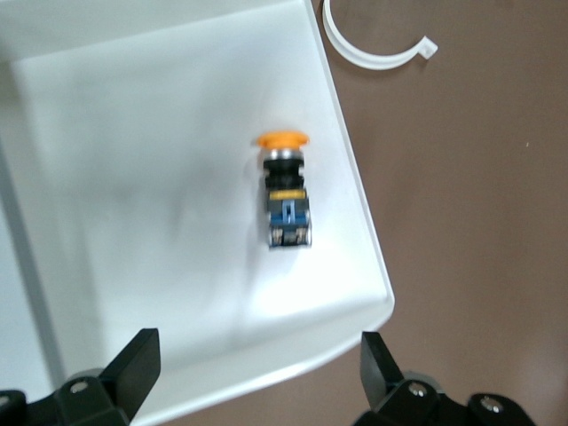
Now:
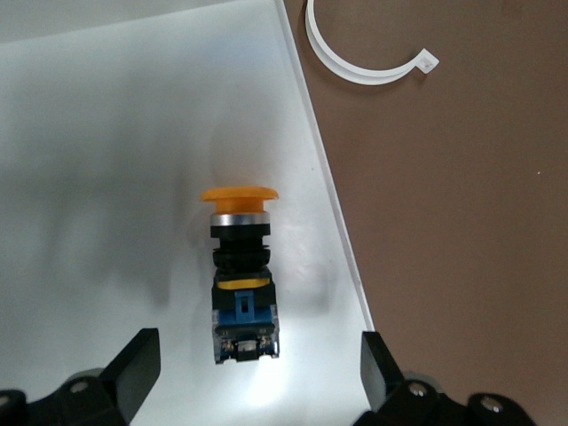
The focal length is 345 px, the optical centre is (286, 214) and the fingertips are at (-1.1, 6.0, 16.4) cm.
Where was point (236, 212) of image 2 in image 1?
[280, 151]
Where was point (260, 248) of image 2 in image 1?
[297, 175]
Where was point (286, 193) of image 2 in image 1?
[313, 143]
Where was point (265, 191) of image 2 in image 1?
[300, 136]
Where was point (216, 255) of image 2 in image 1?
[268, 180]
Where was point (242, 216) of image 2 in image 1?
[284, 154]
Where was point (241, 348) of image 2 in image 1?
[286, 240]
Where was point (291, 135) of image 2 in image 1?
[317, 101]
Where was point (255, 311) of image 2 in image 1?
[295, 214]
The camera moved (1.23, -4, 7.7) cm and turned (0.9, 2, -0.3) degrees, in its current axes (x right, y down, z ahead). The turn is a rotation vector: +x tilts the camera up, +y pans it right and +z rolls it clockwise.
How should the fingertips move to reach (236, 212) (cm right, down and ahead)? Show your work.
In image 1: (280, 151)
Lens distortion: small
Corrected for the turn = (280, 151) rotated by (-0.9, -2, 0.3) degrees = (268, 156)
Disparity in y = 156 - 212 = -56 px
Pixels from centre = 156 - 214 = -58 px
Depth = (focal length * move down - pixels from centre * move ahead) / disparity = (345 * (-4) - (-58) * 7.7) / (-56) = (-1380 - (-446.6)) / (-56) = -933.4 / (-56) = 16.7 cm
Right of the camera = (x - centre x) * depth / focal length = (236 - 286) * 16.7 / 345 = -2.4 cm
Down from the camera = (y - centre y) * depth / focal length = (212 - 214) * 16.7 / 345 = -0.1 cm
From the fingertips = (right, down, depth) - fingertips = (-2.4, -0.1, 16.7) - (-1.1, 6.0, 16.4) = (-1.3, -6.1, 0.3) cm
If I closed now, would that point be between the fingertips? no
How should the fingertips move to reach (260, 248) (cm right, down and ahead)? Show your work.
In image 1: (297, 175)
Lens distortion: small
Corrected for the turn = (297, 175) rotated by (-0.9, -2, 0.3) degrees = (285, 181)
Disparity in y = 181 - 248 = -67 px
Pixels from centre = 181 - 214 = -33 px
Depth = (focal length * move down - pixels from centre * move ahead) / disparity = (345 * (-4) - (-33) * 7.7) / (-67) = (-1380 - (-254.1)) / (-67) = -1125.9 / (-67) = 16.8 cm
Right of the camera = (x - centre x) * depth / focal length = (260 - 286) * 16.8 / 345 = -1.3 cm
Down from the camera = (y - centre y) * depth / focal length = (248 - 214) * 16.8 / 345 = 1.7 cm
From the fingertips = (right, down, depth) - fingertips = (-1.3, 1.7, 16.8) - (-1.1, 6.0, 16.4) = (-0.2, -4.3, 0.4) cm
If I closed now, would that point be between the fingertips? no
